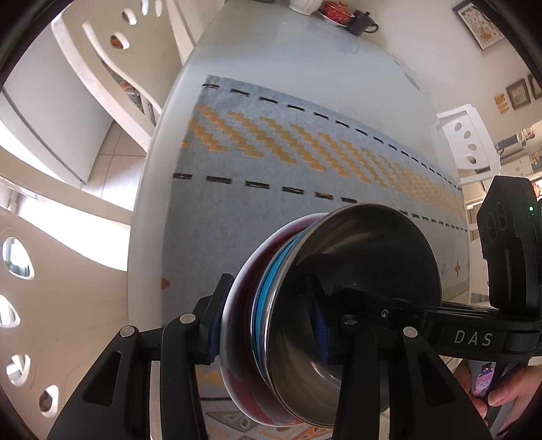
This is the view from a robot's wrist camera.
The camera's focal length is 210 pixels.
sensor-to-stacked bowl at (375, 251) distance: 12.7 centimetres
